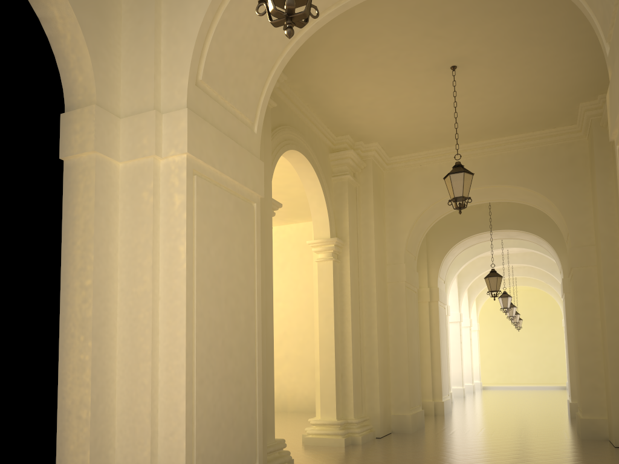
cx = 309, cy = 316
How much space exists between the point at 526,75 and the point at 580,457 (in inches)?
261

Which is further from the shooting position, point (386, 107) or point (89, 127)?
point (386, 107)

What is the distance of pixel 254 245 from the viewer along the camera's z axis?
5.97 meters

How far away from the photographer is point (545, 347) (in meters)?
35.6

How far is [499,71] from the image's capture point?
912 cm

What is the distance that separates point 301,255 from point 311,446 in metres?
9.47

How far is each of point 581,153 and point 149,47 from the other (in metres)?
9.70

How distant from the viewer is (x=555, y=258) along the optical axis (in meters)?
16.4

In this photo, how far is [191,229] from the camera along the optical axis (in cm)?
490

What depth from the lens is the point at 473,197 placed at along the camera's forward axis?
509 inches

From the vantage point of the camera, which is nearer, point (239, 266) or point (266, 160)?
point (239, 266)

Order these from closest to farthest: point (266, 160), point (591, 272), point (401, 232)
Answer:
point (266, 160) → point (591, 272) → point (401, 232)

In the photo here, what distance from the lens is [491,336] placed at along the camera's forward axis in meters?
37.1

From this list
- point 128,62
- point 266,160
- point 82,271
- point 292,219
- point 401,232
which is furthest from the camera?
point 292,219

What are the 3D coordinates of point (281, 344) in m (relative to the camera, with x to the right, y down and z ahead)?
(-1.00, 0.99, 18.85)

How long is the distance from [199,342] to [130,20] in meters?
3.22

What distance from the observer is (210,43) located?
16.8 feet

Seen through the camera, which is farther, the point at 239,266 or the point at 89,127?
the point at 239,266

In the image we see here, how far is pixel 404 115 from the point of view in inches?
419

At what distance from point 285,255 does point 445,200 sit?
24.8ft

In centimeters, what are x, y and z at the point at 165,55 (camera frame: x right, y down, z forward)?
(-138, -251, 508)

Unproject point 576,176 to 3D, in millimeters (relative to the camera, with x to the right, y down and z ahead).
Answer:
(5717, -2987, 11314)

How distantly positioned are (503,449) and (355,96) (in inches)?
280
